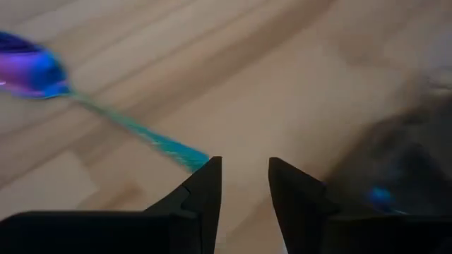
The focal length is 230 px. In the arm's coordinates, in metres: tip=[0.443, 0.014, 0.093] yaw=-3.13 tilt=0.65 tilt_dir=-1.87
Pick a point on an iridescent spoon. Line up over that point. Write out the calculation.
Iridescent spoon: pixel (33, 77)
Spot straight below the gripper: (215, 179)
Offset right in the picture ≈ -0.147 m
Offset up in the picture ≈ 0.076 m
Picture right, in the arm's axes = (cos(yaw), sin(yaw)) = (cos(-3.13), sin(-3.13)) = (-1.000, -0.012)
Picture up, in the arm's axes = (-sin(yaw), cos(yaw)) = (0.012, -1.000)
Move = offset right × picture right + offset up × picture up = -0.147 × (-1.000, -0.012) + 0.076 × (0.012, -1.000) = (0.148, -0.074) m
New position = tip + move = (0.443, 0.014) + (0.148, -0.074) = (0.591, -0.060) m
Distance to move = √(0.148² + (-0.074)²) = 0.165 m
Lined up to begin with (within 0.02 m)? 0.165 ≥ 0.02, so no
